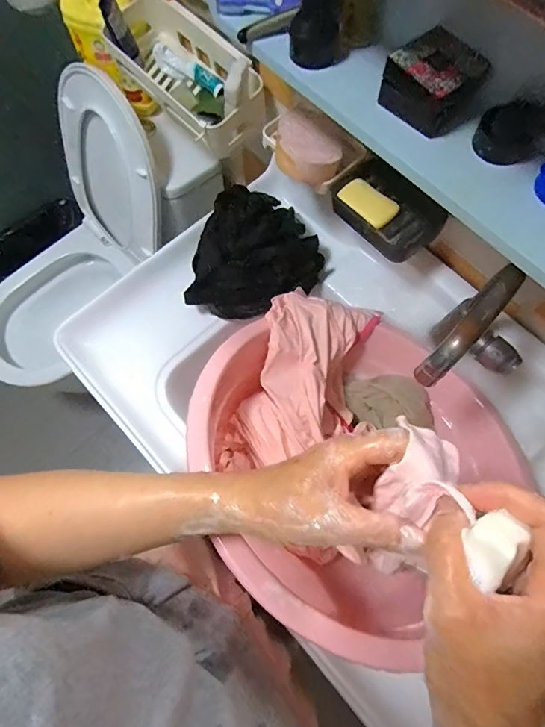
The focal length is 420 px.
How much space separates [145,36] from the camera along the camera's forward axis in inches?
30.16

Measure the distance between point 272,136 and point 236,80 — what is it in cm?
9.3

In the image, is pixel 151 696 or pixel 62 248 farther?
pixel 62 248

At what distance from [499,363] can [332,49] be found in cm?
40.7

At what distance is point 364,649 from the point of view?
0.35 m

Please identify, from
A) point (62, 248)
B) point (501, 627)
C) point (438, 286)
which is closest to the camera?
point (501, 627)

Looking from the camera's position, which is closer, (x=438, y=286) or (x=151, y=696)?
(x=151, y=696)

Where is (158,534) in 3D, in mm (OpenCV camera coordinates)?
(-85, 128, 316)

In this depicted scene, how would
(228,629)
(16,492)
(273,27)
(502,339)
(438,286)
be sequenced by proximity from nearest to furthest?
(16,492) < (228,629) < (273,27) < (502,339) < (438,286)

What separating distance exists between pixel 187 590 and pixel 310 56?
55.3cm

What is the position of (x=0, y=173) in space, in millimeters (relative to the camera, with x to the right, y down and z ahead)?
(-811, -566, 1256)

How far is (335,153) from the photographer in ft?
1.78

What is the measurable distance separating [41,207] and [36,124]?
0.27m

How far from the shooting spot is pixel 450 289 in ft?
2.00

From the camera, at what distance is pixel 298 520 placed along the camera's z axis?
274mm

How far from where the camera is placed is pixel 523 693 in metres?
0.19

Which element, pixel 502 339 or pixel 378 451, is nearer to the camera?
pixel 378 451

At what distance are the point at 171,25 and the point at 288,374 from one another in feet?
2.24

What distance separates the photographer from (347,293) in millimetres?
660

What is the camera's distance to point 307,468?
291 mm

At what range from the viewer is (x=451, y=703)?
19.8 centimetres

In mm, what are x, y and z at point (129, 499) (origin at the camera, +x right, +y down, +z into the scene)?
(-106, 101, 313)

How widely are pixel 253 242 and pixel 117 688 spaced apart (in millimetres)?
509
